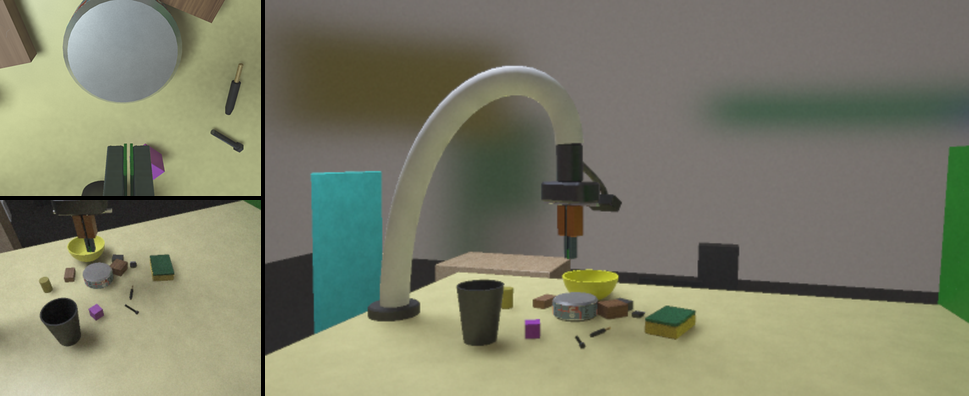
### How much deeper does the bolt at (228, 141) sit in the image than the spot at (110, 16) in m? Answer in JSON.
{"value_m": 0.102}

### Between the can at (122, 48) and the plug at (233, 91), which is at greater depth? Answer in JSON.
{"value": "plug"}

### What distance separates the spot at (180, 96) from the can at (122, 48) in m? Answer in JSON.
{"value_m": 0.090}

### Distance between the bolt at (228, 141) and the block at (3, 32) please
Measure in m. Answer in JSON.
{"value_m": 0.230}

### From this vantage point, how far off is the block at (3, 32) in m? Answer in JSON.
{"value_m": 0.182}

### Can you measure the spot at (13, 6) to the spot at (42, 15) in m? Answer in JSON.
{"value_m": 0.021}

